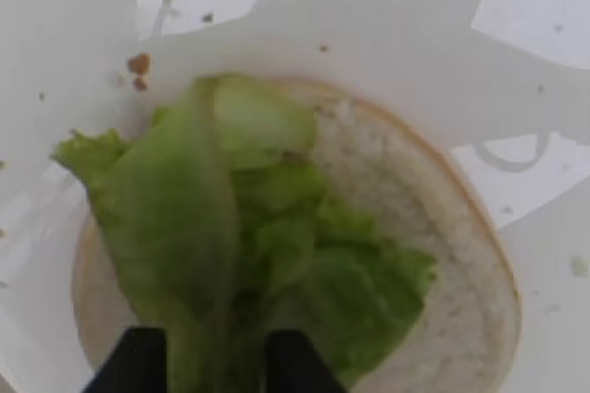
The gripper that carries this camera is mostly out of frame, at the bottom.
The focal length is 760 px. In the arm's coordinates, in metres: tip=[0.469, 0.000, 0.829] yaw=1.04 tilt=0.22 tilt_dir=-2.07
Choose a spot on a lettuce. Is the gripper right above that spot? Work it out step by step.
Lettuce: pixel (238, 273)
Going straight down, the gripper lands at: (226, 364)
Gap right in the picture ≈ 0.001 m
Gap up in the picture ≈ 0.014 m
Picture right, in the arm's axes = (cos(yaw), sin(yaw)) = (cos(1.04), sin(1.04)) = (0.506, 0.862)
Picture up, in the arm's axes = (-sin(yaw), cos(yaw)) = (-0.862, 0.506)
Move = gap right × picture right + gap up × picture up = 0.001 × (0.506, 0.862) + 0.014 × (-0.862, 0.506) = (-0.012, 0.008) m
New position = tip + move = (0.469, 0.000) + (-0.012, 0.008) = (0.457, 0.008) m
Length of the move = √((-0.012)² + 0.008²) = 0.014 m
Lined up (within 0.02 m)? 0.014 < 0.02, so yes
